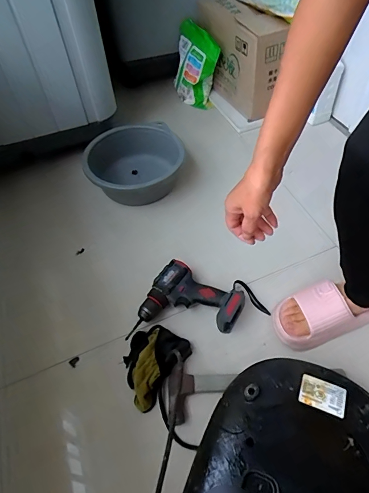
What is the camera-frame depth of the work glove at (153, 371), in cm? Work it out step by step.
Edges: (187, 339), (137, 409)
Physical span across the line of sight ~ 16.5 cm
Apparent span = sqrt((187 - 137)**2 + (409 - 339)**2) = 86 px
Focal length ~ 350 px
Depth = focal length * physical span / apparent span = 350 * 16.5 / 86 = 67.2 cm
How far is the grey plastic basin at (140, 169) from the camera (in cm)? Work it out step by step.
Edges: (82, 160), (185, 160)
Physical span across the line of sight ~ 29.7 cm
Apparent span = 185 - 82 = 103 px
Depth = focal length * physical span / apparent span = 350 * 29.7 / 103 = 100.9 cm
